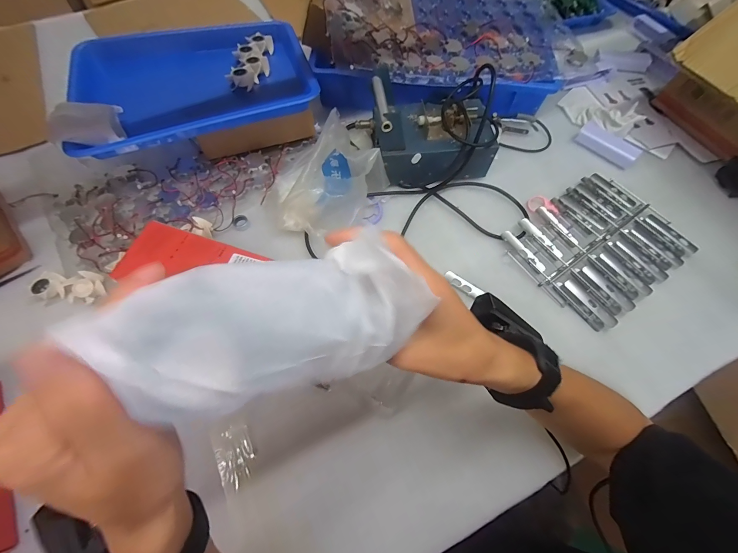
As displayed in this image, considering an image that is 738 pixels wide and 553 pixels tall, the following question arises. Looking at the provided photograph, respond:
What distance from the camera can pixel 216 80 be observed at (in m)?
0.556

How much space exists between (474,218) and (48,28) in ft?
3.260

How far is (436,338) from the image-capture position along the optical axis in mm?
204

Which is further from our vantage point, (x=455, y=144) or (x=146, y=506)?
(x=455, y=144)

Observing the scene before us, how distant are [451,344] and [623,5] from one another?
1.038m

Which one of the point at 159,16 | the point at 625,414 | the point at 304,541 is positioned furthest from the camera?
the point at 159,16

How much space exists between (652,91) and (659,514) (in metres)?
0.754

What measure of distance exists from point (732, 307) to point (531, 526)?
0.432 metres

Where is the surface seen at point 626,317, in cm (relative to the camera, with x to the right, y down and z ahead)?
(38.4, 6.1, 46.4)

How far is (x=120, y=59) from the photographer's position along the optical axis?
0.494 metres

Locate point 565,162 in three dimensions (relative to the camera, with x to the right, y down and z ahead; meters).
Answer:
(0.345, -0.200, 0.546)

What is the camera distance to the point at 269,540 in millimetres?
318

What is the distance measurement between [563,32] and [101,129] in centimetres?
77.2

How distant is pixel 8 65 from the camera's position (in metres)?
0.657

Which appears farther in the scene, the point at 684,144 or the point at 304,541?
the point at 684,144

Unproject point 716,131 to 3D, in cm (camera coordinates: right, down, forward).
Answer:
(58.9, -24.7, 52.8)

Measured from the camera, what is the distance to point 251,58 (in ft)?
1.592

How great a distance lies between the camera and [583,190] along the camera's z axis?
0.502m

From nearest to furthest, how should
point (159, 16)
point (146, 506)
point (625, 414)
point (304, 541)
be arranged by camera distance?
point (146, 506)
point (625, 414)
point (304, 541)
point (159, 16)

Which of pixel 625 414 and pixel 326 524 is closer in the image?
pixel 625 414

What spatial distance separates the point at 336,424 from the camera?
358 millimetres

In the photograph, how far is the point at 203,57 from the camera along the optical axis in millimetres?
536

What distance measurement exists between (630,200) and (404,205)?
1.171 feet
